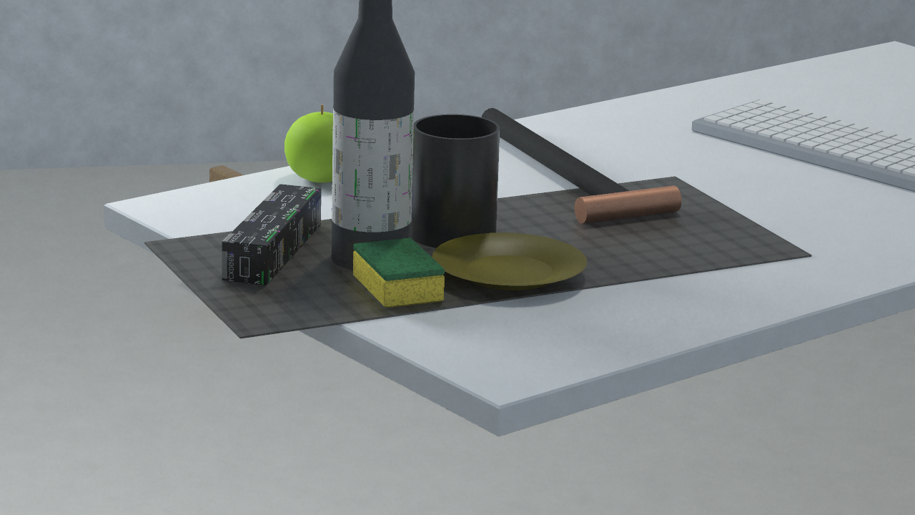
**Question:** How far is the sponge at (398, 272) from me, looking through this camera (m)? Leave out the unit.
**Answer:** 2.16

**Question:** So how far away from us is the mug at (454, 177) in this picture (m)? Leave out the unit.
**Answer:** 2.29

**Question:** Estimate how far the box at (271, 234) lies from the sponge at (398, 272) in the physical scene. [m] Leave out the unit.
**Answer:** 0.14

